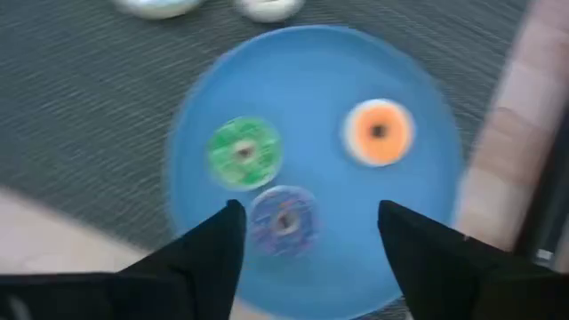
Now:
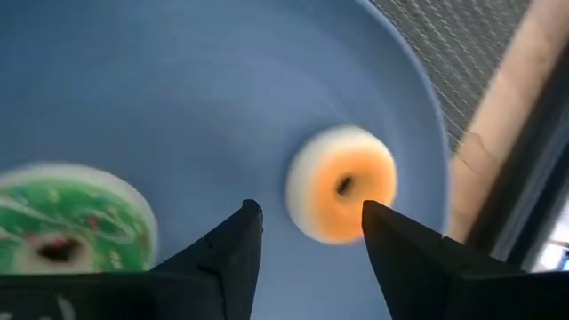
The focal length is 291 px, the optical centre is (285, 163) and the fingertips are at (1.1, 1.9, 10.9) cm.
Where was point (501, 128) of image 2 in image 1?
[539, 102]
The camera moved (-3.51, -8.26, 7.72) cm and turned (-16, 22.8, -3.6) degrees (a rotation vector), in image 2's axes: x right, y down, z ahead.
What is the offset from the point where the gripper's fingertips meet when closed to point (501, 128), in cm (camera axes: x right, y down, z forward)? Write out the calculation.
Match in image 1: (539, 102)
Lens distortion: small
Corrected for the turn = (539, 102) rotated by (16, -22.8, 3.6) degrees = (398, 45)
Shift in x = 398 - 501 = -103 px
Pixels from centre = 398 - 285 = 113 px
Depth = (focal length * move right - pixels from centre * move ahead) / shift = (291 * (-3.51) - 113 * 7.72) / (-103) = (-1021.41 - 872.36) / (-103) = -1893.77 / (-103) = 18.4 cm
Right of the camera ~ 13.9 cm
Down from the camera ~ -2.2 cm
From the fingertips = (right, down, depth) - fingertips = (13.9, -2.2, 18.4) - (1.1, 1.9, 10.9) = (12.8, -4.1, 7.5) cm
If I closed now, would that point be between the fingertips? no
